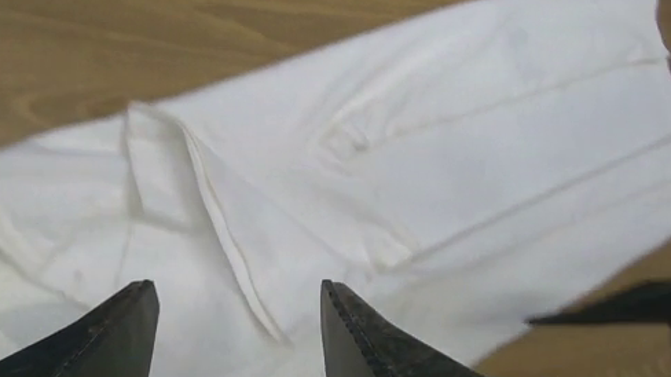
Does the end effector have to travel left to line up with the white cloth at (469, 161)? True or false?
False

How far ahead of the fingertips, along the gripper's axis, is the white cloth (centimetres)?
23.0 centimeters

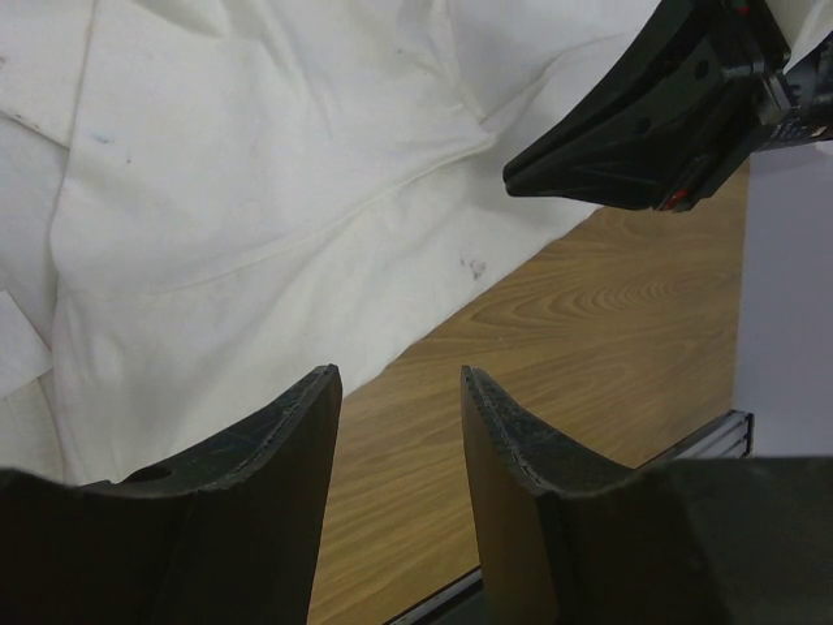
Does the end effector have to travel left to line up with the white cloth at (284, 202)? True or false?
True

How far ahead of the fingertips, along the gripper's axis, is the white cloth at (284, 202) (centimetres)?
10.5 centimeters

